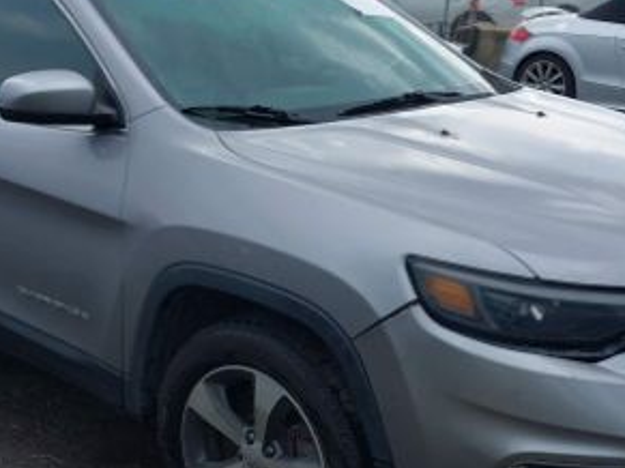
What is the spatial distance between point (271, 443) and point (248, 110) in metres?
1.03

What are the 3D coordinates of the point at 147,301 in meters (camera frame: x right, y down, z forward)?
(-0.48, 0.20, 3.47)

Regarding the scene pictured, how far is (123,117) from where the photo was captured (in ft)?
11.7

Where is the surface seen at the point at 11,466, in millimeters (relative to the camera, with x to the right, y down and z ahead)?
(-1056, 819, 4186)

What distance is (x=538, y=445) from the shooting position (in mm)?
2786

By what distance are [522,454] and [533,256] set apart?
465 millimetres

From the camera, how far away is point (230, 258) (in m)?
3.20

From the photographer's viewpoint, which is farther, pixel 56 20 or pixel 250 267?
pixel 56 20

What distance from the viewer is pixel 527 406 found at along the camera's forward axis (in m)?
2.76

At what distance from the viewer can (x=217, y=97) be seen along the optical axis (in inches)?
144

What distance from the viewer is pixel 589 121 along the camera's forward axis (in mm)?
4155

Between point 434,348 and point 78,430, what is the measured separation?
2100 mm

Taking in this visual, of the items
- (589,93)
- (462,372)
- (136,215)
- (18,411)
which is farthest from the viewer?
(589,93)

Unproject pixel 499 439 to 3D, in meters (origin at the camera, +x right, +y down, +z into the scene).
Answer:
(0.43, 0.48, 2.80)

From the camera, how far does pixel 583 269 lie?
9.39ft

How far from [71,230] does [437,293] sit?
53.4 inches

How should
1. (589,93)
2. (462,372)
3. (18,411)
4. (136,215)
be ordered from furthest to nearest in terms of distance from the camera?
(589,93) > (18,411) > (136,215) > (462,372)

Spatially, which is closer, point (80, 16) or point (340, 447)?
point (340, 447)

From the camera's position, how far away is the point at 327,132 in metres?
3.57

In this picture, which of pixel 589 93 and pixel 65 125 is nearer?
pixel 65 125

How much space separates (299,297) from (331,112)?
0.93 metres

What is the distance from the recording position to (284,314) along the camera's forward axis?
3.11 metres

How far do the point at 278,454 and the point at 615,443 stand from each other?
0.94 meters
